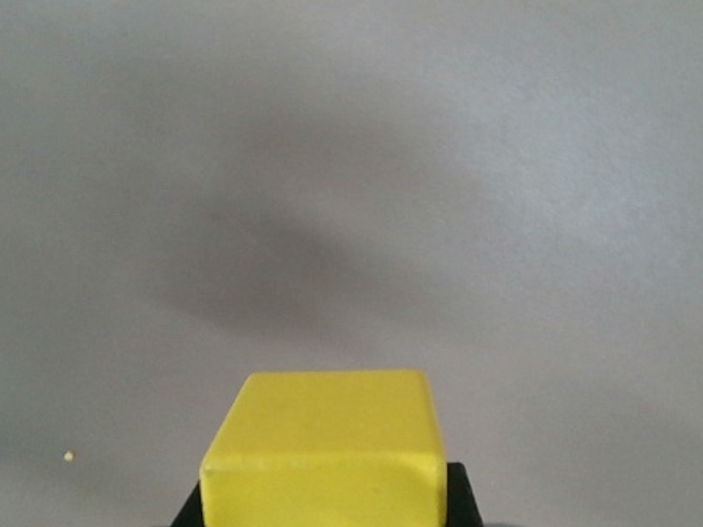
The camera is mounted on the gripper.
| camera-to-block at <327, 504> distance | 12.6 centimeters |
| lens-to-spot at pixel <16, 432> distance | 34.8 centimeters |
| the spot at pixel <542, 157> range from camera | 28.8 centimeters |
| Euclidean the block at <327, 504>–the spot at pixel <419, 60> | 22.0 centimeters |
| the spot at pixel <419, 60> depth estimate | 28.6 centimeters |
